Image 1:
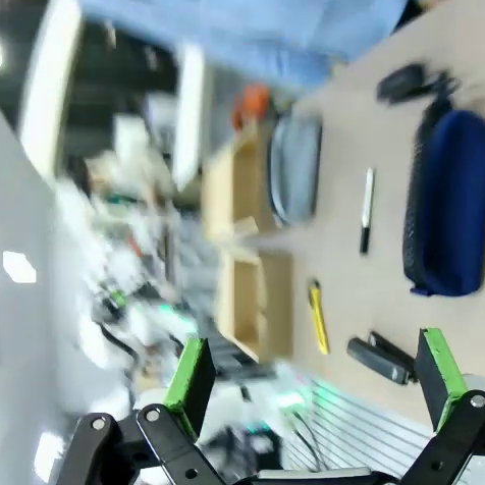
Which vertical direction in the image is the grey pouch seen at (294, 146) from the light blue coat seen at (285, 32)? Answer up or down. down
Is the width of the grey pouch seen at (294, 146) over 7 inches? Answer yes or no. no
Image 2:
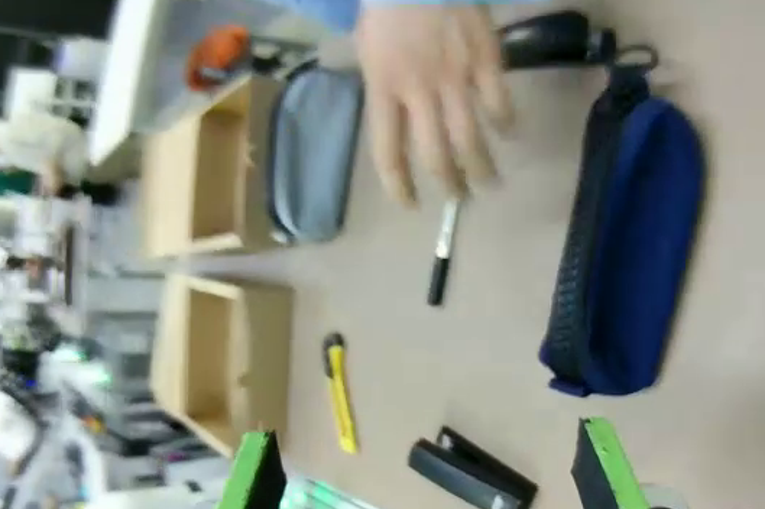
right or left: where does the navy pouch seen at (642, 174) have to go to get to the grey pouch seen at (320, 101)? left
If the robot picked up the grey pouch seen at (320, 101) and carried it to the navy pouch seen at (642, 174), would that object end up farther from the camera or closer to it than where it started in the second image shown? closer
